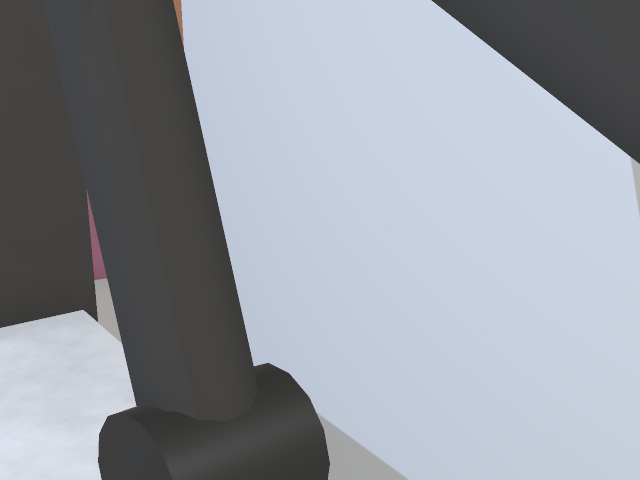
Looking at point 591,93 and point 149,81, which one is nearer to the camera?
point 591,93

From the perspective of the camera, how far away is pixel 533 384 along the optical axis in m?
0.649

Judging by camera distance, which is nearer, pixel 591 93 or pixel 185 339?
pixel 591 93

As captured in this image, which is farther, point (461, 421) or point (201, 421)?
point (461, 421)

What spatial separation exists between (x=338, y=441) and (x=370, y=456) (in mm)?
43

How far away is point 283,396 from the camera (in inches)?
18.73

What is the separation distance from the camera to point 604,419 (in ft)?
1.979

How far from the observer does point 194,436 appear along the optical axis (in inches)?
17.60

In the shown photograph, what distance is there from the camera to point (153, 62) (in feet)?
1.471

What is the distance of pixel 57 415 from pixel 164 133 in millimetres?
382

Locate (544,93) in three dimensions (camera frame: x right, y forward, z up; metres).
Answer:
(0.116, 0.598, 0.075)

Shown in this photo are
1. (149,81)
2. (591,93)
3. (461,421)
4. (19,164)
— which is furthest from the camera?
(19,164)

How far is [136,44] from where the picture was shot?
445 millimetres

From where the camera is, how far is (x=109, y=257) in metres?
0.459

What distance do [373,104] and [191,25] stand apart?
26.8 cm

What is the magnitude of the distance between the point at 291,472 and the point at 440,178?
271 mm

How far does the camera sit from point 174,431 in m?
0.446

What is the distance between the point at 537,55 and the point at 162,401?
25.5cm

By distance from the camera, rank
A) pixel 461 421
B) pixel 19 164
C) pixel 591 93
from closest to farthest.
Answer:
pixel 591 93 < pixel 461 421 < pixel 19 164

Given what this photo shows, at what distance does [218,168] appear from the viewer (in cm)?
95.3

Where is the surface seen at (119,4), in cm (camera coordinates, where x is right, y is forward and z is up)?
(-7.7, 44.3, 9.0)

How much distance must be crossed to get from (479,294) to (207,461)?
0.900 feet

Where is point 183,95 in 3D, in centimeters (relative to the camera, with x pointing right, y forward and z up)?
(-5.4, 45.8, 5.7)
